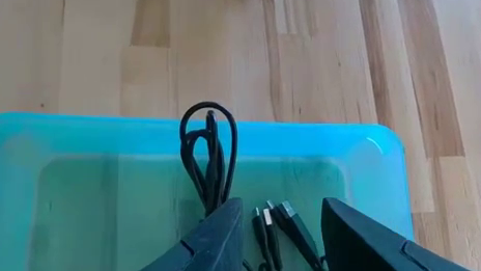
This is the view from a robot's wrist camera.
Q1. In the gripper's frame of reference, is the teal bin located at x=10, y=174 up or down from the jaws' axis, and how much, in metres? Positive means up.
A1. -0.031

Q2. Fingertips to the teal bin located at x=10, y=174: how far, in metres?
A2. 0.192

